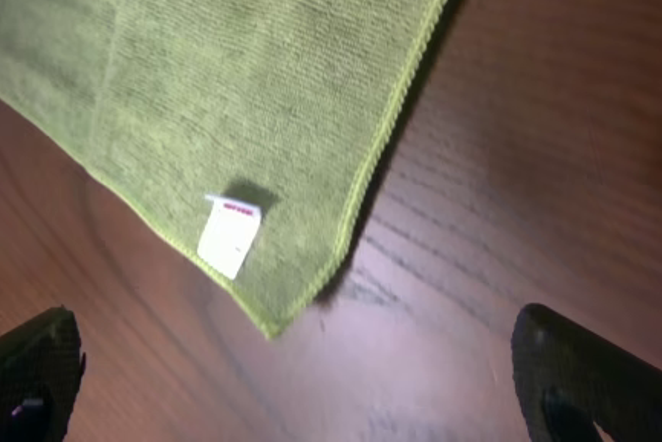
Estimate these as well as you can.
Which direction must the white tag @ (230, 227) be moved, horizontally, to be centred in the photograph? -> Right
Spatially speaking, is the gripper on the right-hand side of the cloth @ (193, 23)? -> Yes
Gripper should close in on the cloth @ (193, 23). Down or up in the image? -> Up
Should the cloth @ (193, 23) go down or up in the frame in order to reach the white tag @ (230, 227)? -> Down
